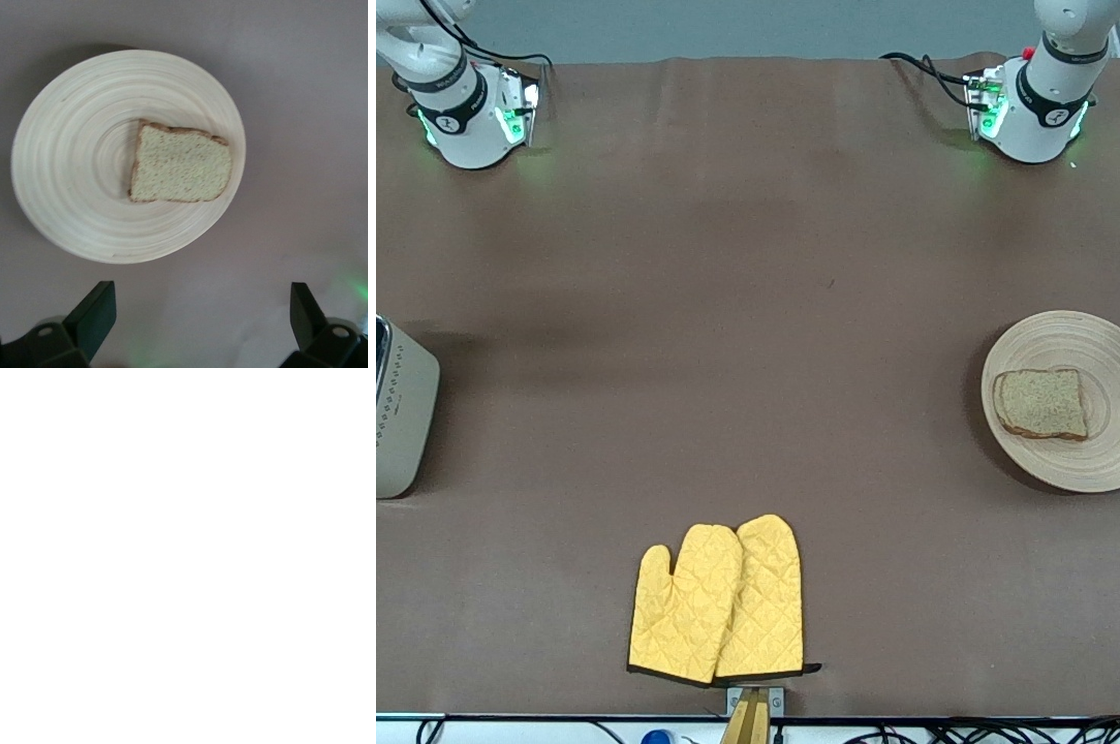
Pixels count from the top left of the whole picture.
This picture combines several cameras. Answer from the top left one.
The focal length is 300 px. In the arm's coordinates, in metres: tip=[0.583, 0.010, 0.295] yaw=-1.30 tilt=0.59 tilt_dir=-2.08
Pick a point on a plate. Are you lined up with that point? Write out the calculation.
Plate: pixel (66, 153)
Where the gripper would land: (118, 142)
Offset right in the image ≈ -0.065 m
Offset up in the image ≈ 0.000 m
Image right, in the arm's axes = (cos(yaw), sin(yaw)) = (cos(-1.30), sin(-1.30)) = (0.267, -0.964)
Image up, in the arm's axes = (-sin(yaw), cos(yaw)) = (0.964, 0.267)
Move = offset right × image right + offset up × image up = -0.065 × (0.267, -0.964) + 0.000 × (0.964, 0.267) = (-0.017, 0.063) m
Target = tip + move = (0.583, 0.010) + (-0.017, 0.063) = (0.566, 0.073) m
Distance to move = √((-0.017)² + 0.063²) = 0.065 m
Lined up (within 0.02 m)? 0.065 ≥ 0.02, so no
